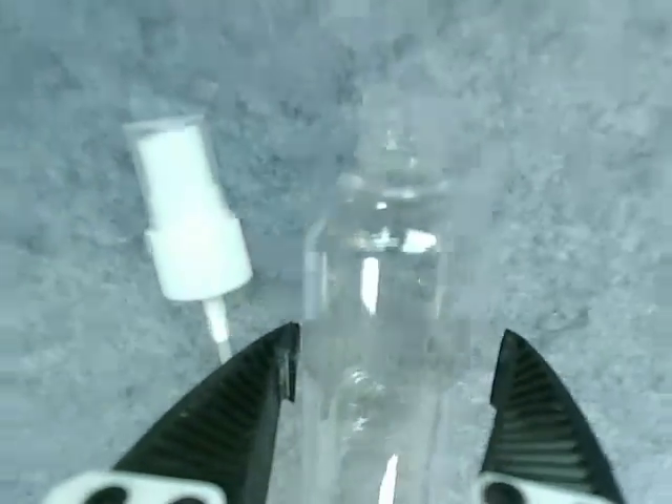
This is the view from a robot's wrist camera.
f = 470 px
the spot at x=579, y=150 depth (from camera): 11.8 centimetres.
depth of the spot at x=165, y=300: 14.0 centimetres.
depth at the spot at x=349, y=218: 12.8 centimetres.
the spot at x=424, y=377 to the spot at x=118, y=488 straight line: 9.9 centimetres.
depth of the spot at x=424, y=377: 14.9 centimetres.
